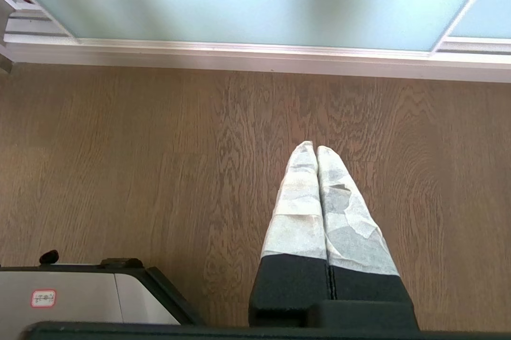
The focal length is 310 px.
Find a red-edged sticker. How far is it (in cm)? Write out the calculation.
Pixel: (44, 298)
Opposite edges: (30, 298), (55, 298)
Size in pixels = 55 − 30 = 25 px
Actual size ≈ 3.3 cm
Depth = focal length × actual size / size in pixels = 310 × 3.3 / 25 = 40.9 cm
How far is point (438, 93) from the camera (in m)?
0.75
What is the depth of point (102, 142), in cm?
72.8
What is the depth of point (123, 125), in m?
0.74
